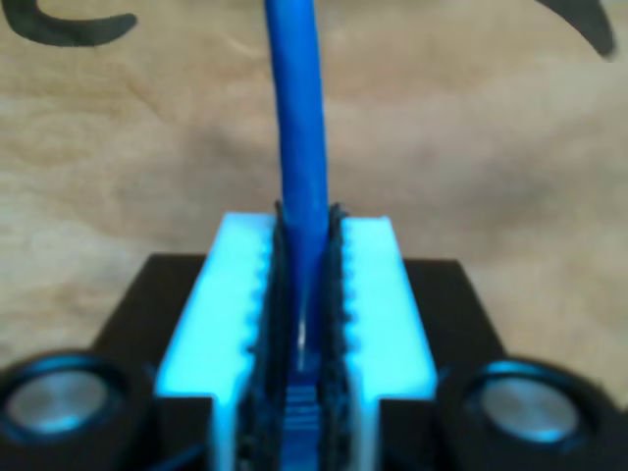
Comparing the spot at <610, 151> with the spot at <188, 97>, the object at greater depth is the spot at <610, 151>.
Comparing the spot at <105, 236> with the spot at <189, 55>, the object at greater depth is the spot at <105, 236>.
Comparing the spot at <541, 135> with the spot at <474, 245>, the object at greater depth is the spot at <474, 245>.
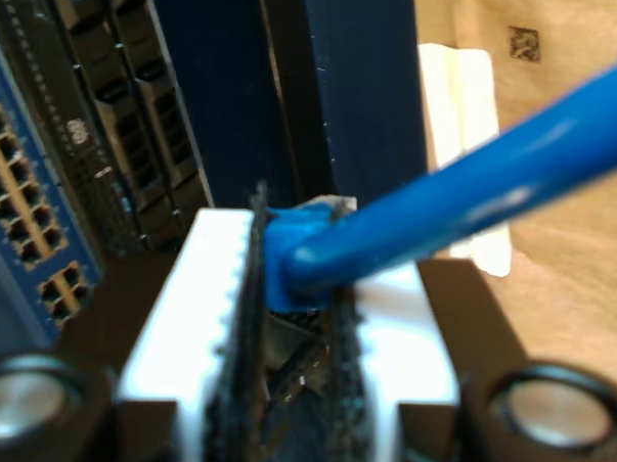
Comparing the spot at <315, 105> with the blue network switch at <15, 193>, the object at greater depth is the spot at <315, 105>.
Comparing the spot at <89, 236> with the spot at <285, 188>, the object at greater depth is the spot at <285, 188>.
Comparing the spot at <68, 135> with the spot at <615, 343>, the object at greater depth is the spot at <615, 343>.
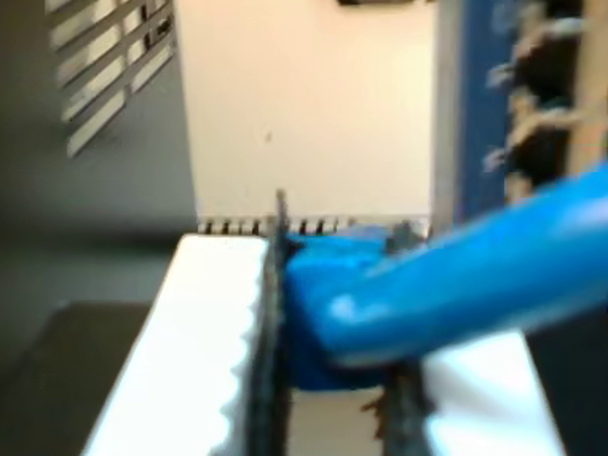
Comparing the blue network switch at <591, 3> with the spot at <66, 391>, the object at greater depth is the blue network switch at <591, 3>.
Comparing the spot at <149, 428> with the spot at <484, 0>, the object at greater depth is the spot at <484, 0>.
